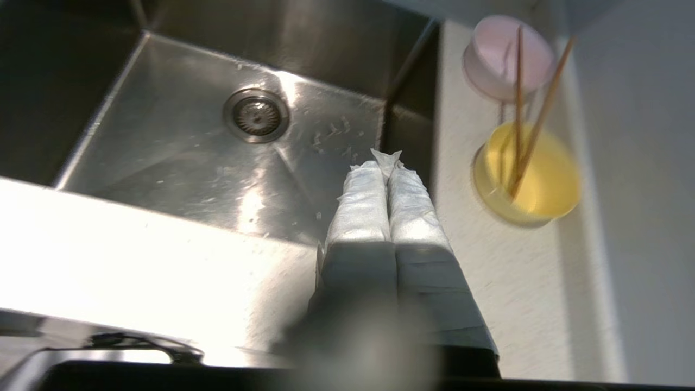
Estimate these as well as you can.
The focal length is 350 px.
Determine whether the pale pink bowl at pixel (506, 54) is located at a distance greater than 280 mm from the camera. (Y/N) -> Y
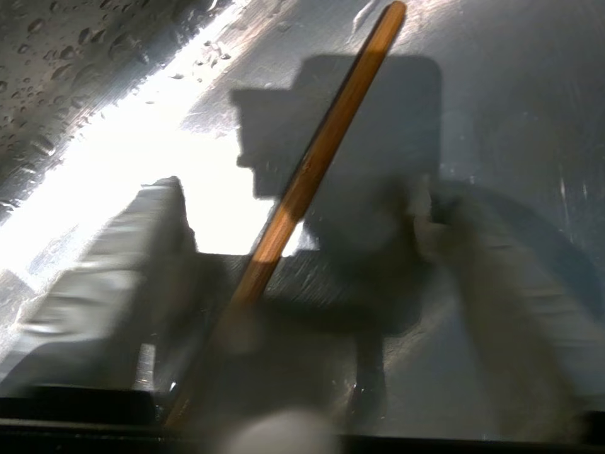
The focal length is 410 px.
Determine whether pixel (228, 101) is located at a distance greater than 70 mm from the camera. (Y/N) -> Y
